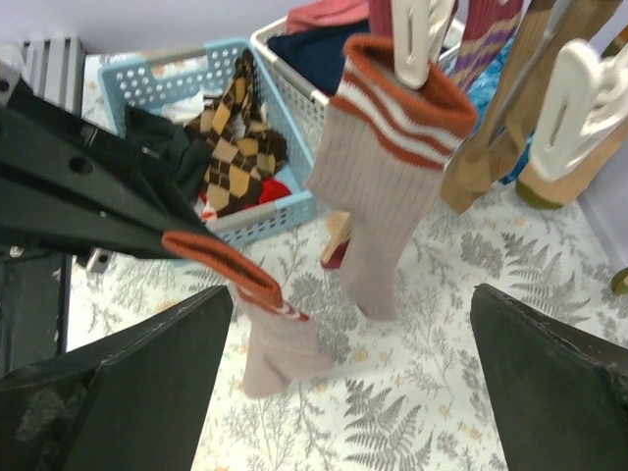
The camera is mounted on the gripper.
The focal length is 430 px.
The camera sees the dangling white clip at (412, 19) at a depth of 16.2 cm.
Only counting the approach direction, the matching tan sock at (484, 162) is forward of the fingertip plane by 28.8 cm.
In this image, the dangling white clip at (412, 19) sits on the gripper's right.
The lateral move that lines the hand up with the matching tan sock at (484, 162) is 14.8 cm to the right.
